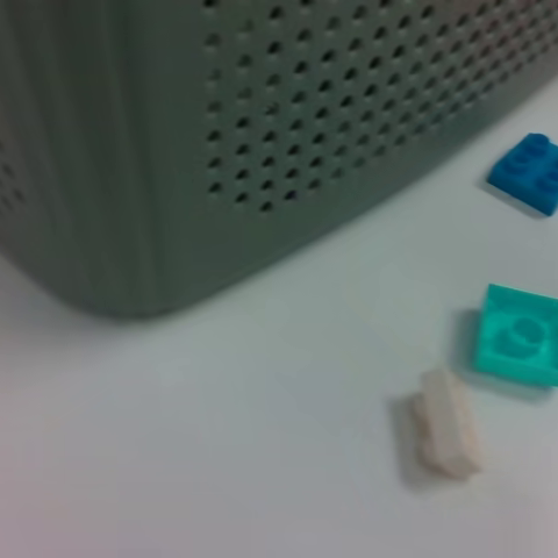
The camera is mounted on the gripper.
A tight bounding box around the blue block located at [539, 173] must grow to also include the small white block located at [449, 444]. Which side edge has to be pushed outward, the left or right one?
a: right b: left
b
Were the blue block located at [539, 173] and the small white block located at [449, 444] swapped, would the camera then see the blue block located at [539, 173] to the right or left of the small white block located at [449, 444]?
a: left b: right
a
